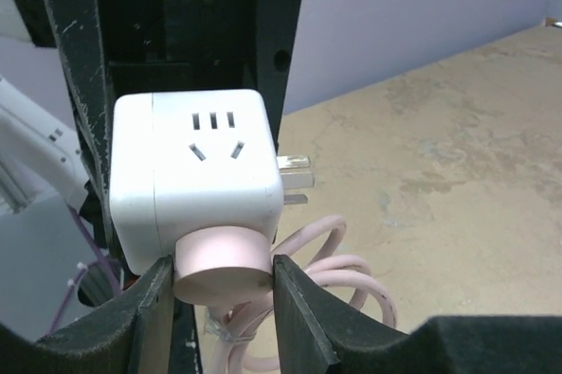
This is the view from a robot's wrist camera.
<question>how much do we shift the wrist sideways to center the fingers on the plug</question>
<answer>Left: 0.9 cm</answer>
